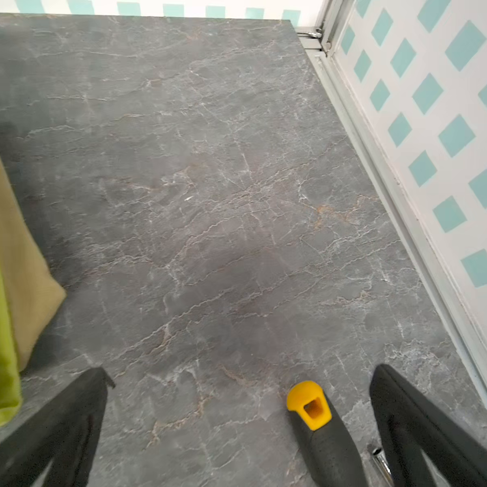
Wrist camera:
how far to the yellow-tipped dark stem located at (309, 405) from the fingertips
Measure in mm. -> 104
